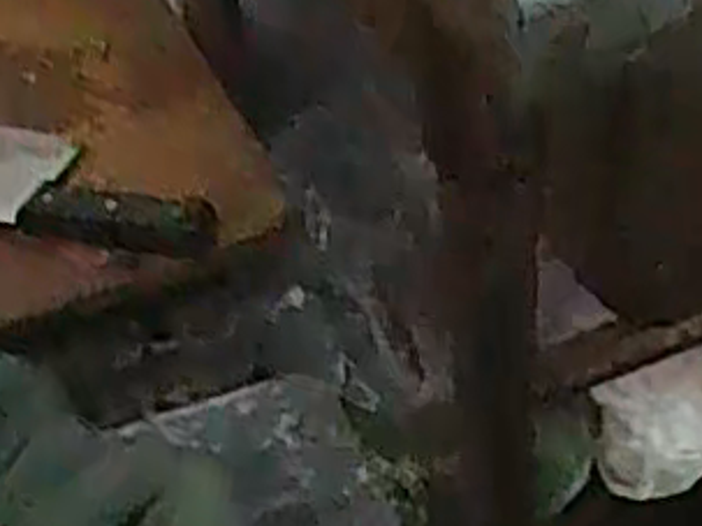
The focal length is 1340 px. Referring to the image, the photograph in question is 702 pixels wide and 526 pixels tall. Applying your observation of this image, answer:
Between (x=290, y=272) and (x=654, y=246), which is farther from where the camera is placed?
(x=290, y=272)

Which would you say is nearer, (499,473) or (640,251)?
(640,251)

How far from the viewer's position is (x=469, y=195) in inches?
33.48

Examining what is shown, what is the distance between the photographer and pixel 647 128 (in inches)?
26.16

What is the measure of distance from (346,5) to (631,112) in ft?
0.76

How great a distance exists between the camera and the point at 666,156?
70.1 centimetres

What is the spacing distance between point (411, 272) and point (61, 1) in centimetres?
28.4

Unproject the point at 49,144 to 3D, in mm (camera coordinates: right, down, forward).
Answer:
(-172, -68, 788)

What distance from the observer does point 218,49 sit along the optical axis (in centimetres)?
94.0

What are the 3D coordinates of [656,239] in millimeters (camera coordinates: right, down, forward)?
(184, -14, 794)

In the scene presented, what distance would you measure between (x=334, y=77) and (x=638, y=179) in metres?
0.22

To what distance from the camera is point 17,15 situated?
0.90 metres

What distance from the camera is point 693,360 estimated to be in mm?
901

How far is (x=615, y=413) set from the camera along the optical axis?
2.937ft

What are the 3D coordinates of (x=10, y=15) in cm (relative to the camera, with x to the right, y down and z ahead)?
(-22.2, -16.2, 90.2)

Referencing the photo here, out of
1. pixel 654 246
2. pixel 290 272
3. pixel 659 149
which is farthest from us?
pixel 290 272

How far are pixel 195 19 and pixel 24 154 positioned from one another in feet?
0.67

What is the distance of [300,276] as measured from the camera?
2.908 ft

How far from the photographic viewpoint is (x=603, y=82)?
1.998 feet

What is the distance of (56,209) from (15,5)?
0.21 m

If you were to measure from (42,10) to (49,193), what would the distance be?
18.4 centimetres

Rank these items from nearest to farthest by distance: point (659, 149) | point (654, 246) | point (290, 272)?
point (659, 149)
point (654, 246)
point (290, 272)

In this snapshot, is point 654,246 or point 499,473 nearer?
point 654,246
